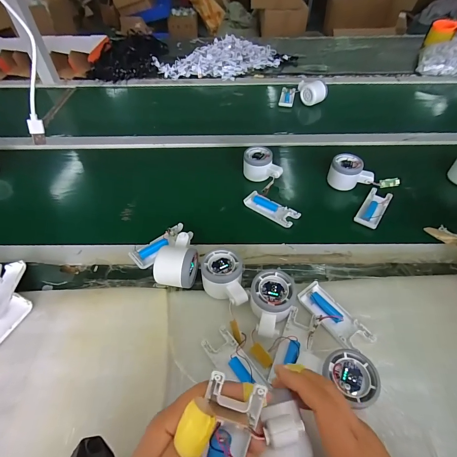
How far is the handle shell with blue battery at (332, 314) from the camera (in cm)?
39.2
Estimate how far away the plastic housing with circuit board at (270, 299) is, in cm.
38.3
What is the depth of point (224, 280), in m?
0.391
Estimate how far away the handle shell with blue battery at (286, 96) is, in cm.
85.1
